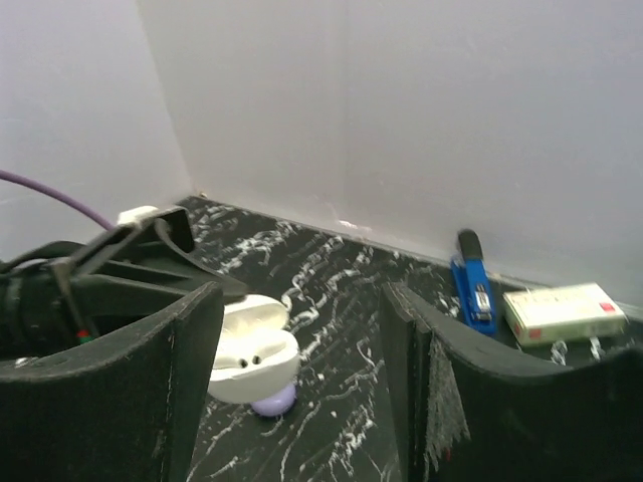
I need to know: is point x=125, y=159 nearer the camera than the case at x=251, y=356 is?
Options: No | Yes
No
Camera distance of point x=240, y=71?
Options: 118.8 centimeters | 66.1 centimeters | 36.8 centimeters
66.1 centimeters
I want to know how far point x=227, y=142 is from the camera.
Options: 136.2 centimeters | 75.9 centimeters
75.9 centimeters
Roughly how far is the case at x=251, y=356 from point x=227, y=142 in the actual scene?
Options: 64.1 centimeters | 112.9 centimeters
64.1 centimeters
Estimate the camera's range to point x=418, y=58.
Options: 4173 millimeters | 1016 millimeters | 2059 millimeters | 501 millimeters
501 millimeters
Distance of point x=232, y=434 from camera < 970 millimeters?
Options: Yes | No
Yes
